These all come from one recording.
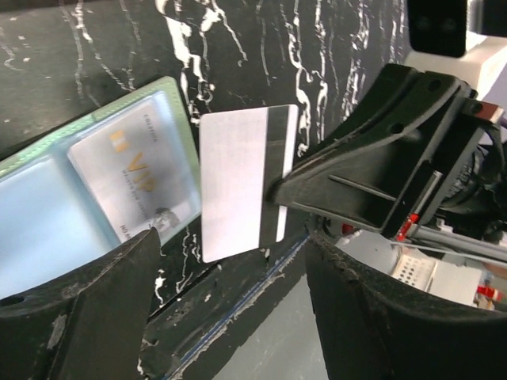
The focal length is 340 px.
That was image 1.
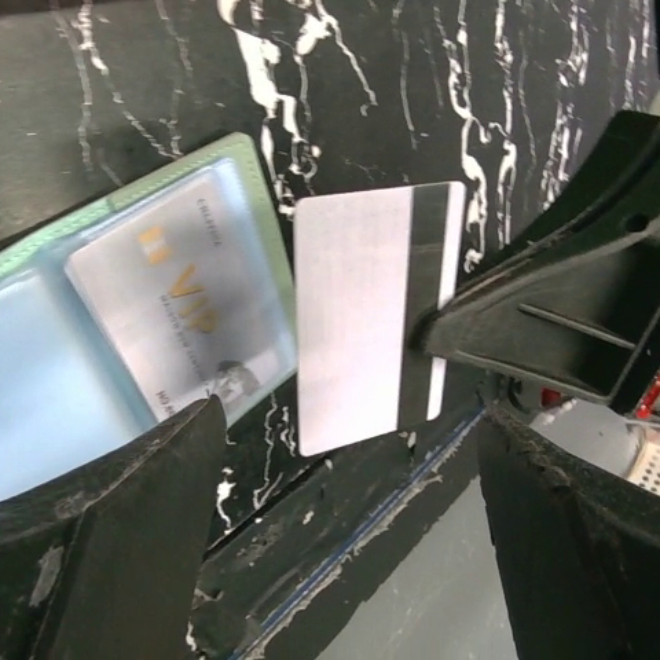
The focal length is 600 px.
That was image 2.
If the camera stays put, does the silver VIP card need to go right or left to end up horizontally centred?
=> right
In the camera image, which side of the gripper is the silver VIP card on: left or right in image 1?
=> left
